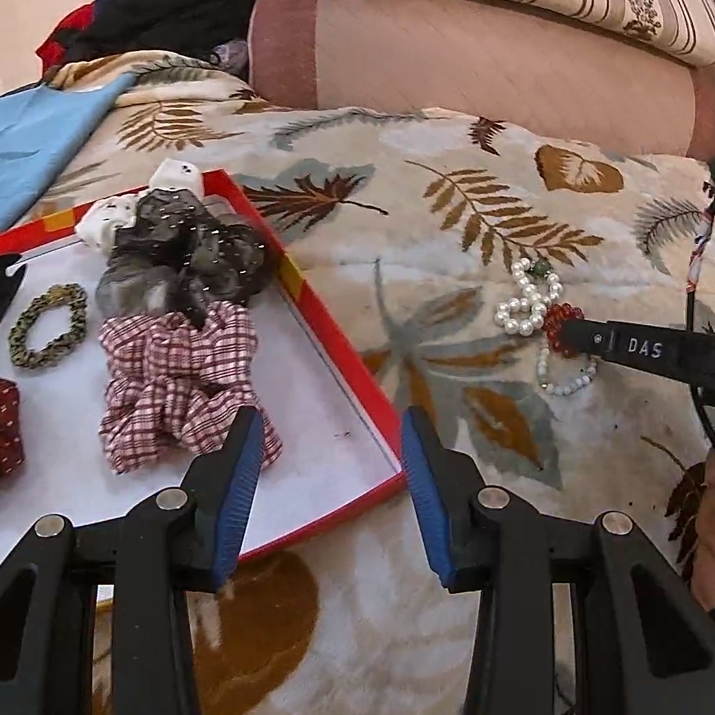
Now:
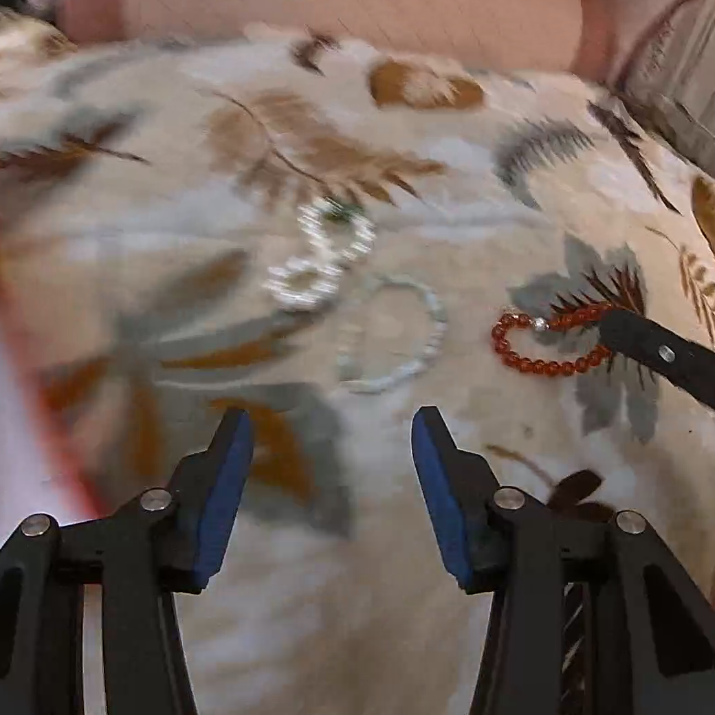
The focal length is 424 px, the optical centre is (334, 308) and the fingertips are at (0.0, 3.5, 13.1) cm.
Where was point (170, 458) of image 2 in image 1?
[440, 423]
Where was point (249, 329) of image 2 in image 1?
[485, 344]
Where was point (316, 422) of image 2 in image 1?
[535, 408]
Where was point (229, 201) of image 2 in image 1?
[456, 252]
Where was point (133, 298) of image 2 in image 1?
[398, 311]
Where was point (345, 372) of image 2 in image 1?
[543, 378]
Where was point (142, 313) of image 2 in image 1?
[407, 323]
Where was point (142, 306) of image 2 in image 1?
[407, 319]
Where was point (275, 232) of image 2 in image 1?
[492, 278]
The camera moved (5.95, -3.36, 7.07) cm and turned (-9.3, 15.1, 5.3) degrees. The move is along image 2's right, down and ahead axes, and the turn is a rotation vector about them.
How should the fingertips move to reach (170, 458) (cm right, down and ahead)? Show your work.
Same point in image 1: (440, 423)
Lens distortion: too large to triangulate
Depth by eye ≈ 13.8 cm
Right of the camera ≈ -5.9 cm
Down from the camera ≈ 5.4 cm
From the fingertips = (right, down, depth) − fingertips = (-5.9, 5.4, 13.8) − (0.0, 3.5, 13.1) = (-5.9, 1.9, 0.7) cm
Between the fingers? no
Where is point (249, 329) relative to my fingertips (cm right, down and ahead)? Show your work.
Same point in image 1: (485, 344)
Lens distortion: too large to triangulate
Depth by eye ≈ 17.7 cm
Right of the camera = (x − centre x) × depth / focal length = (249 − 334) × 17.7 / 424 = -3.5 cm
Down from the camera = (y − centre y) × depth / focal length = (329 − 308) × 17.7 / 424 = 0.9 cm
From the fingertips = (right, down, depth) − fingertips = (-3.5, 0.9, 17.7) − (0.0, 3.5, 13.1) = (-3.5, -2.6, 4.6) cm
Between the fingers? no
